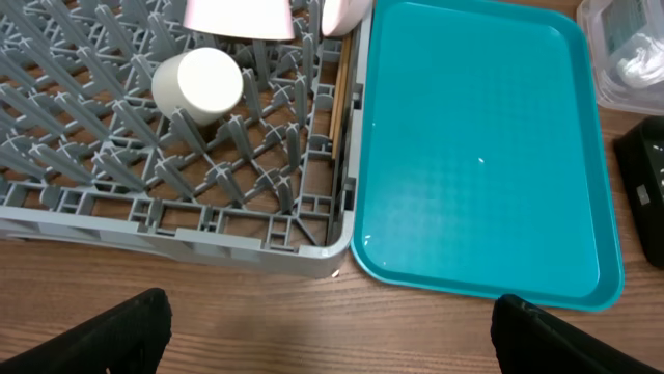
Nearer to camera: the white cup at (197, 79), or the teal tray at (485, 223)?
white cup
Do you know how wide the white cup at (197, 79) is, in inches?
2.4
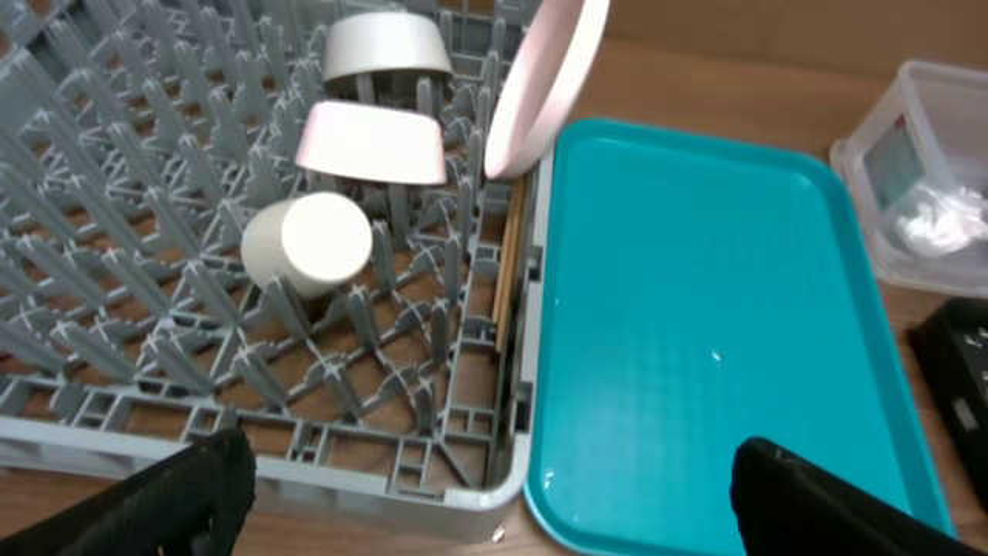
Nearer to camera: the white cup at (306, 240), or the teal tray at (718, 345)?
white cup
